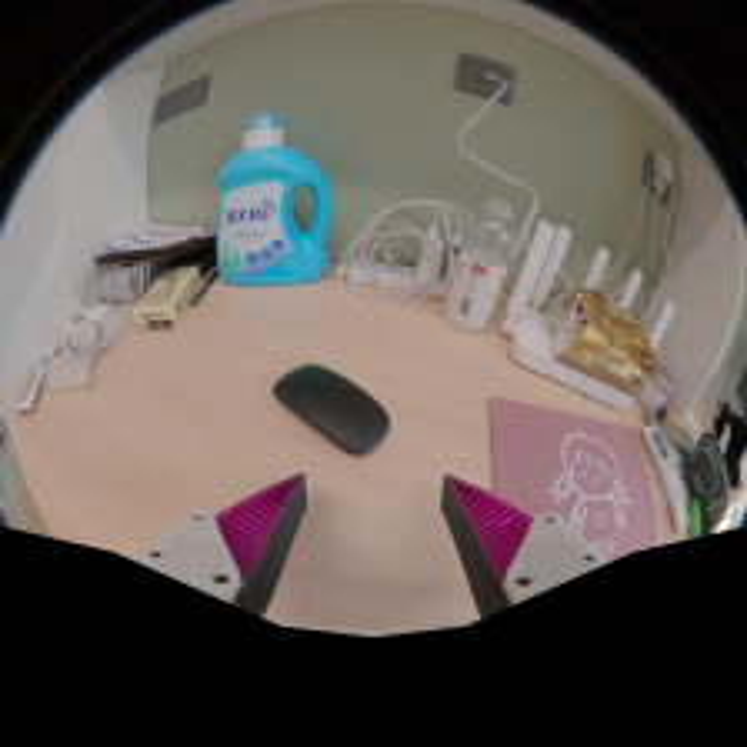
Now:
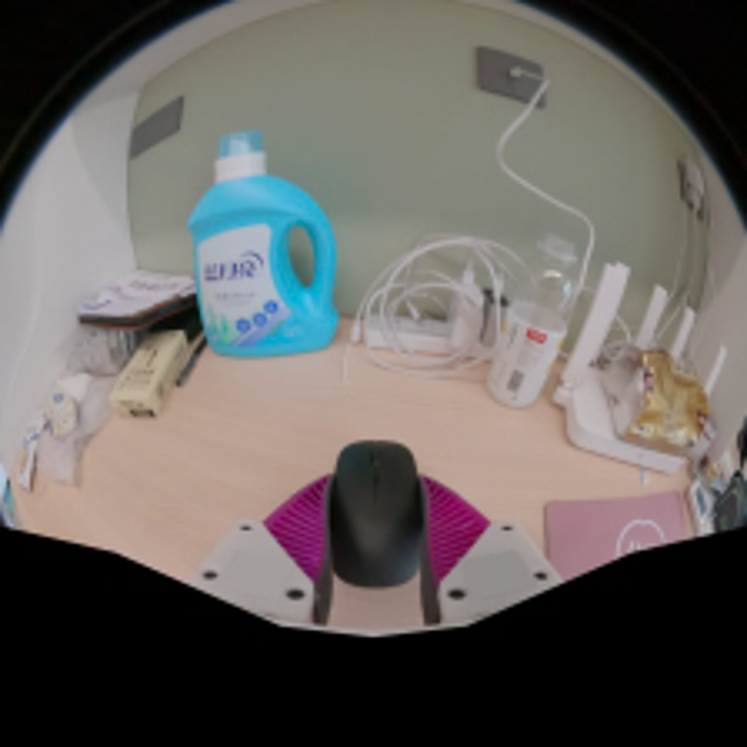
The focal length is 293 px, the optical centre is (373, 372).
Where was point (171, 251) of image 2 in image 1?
[186, 206]
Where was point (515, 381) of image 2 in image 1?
[464, 306]
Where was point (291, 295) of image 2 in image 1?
[293, 237]
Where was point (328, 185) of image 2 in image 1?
[328, 156]
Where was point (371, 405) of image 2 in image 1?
[350, 319]
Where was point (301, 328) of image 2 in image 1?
[299, 263]
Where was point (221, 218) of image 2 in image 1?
[245, 175]
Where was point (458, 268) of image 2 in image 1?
[426, 224]
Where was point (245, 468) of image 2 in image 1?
[249, 355]
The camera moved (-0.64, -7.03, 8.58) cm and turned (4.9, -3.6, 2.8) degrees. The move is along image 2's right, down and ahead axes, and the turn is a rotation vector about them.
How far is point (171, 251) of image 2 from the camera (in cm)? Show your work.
Match in image 1: (186, 206)
Lens distortion: too large to triangulate
Estimated depth ≈ 42.4 cm
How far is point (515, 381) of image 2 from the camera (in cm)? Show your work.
Match in image 1: (464, 306)
Lens distortion: too large to triangulate
Estimated depth ≈ 27.6 cm
